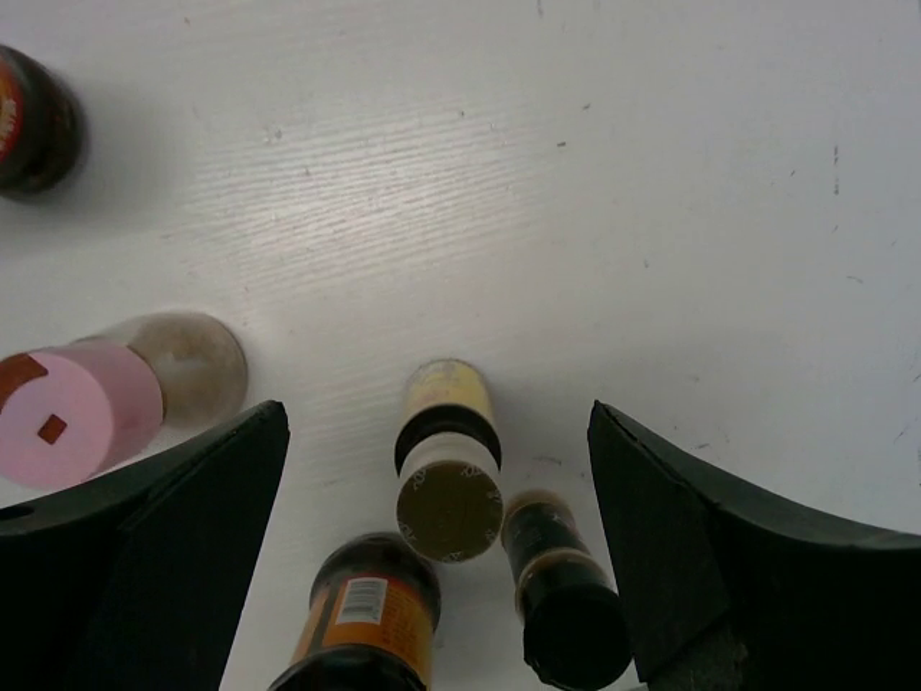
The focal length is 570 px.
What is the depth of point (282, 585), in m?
0.301
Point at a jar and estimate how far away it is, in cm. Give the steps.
Location: (39, 114)
Edges: (41, 66), (41, 190)
Size in pixels = 190 - 66 = 124 px
True size ~ 5.4 cm
Depth = focal length * true size / size in pixels = 570 * 5.4 / 124 = 24.8 cm
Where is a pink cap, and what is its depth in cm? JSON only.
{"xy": [81, 403], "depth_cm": 18.1}
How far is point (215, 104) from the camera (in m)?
0.272
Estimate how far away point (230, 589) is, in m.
0.114
